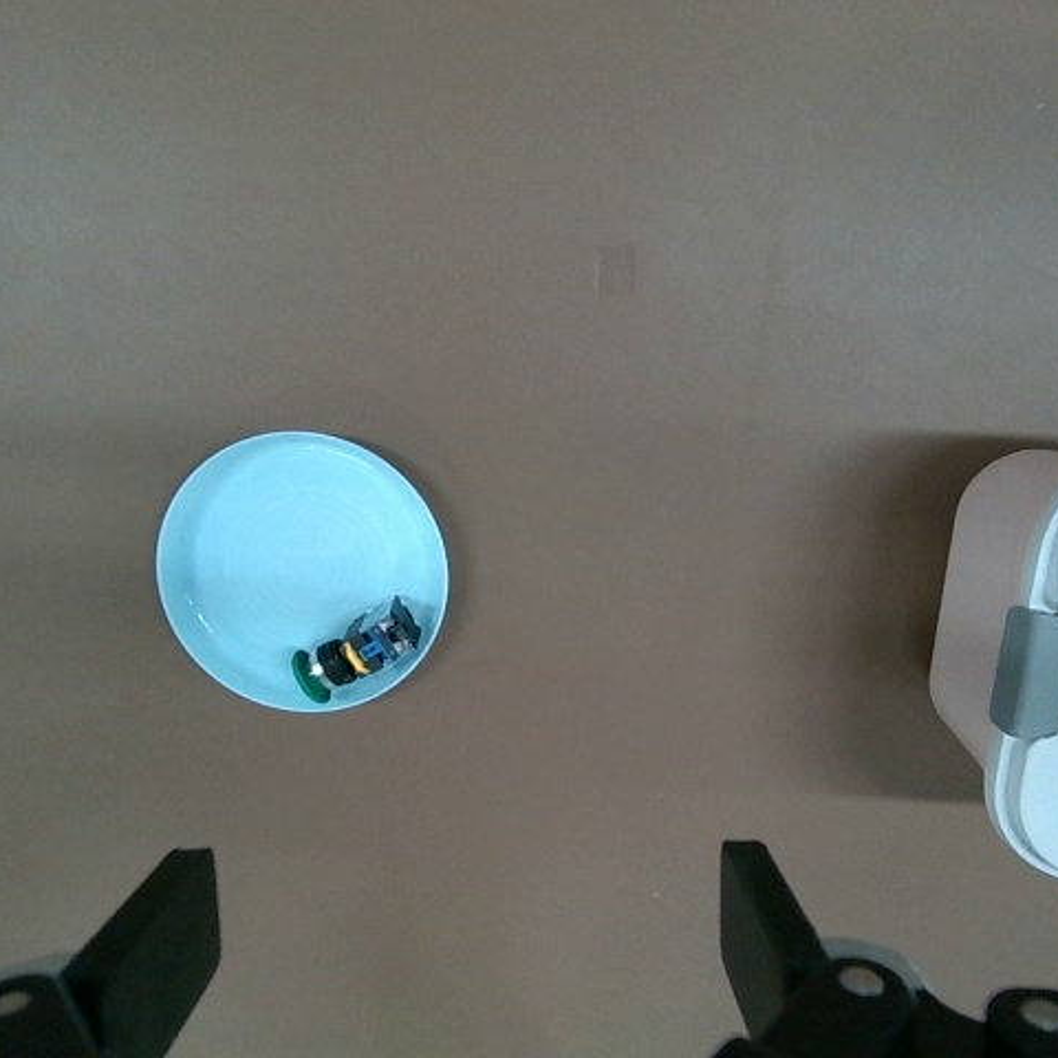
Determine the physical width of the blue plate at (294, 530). Probably around 18.3 centimeters.
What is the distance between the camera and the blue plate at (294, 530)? That's 55.0 centimeters.
